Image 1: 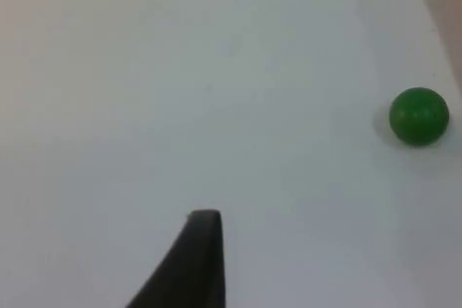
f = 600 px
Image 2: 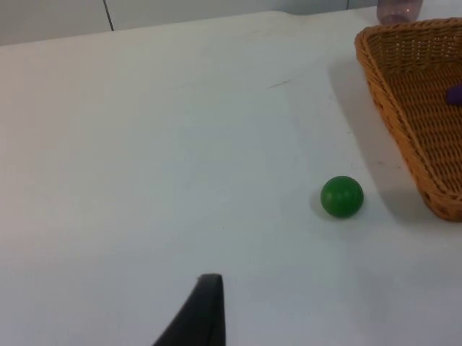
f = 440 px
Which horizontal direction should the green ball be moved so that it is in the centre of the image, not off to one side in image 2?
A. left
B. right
A. left
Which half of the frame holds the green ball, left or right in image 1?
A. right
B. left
A. right
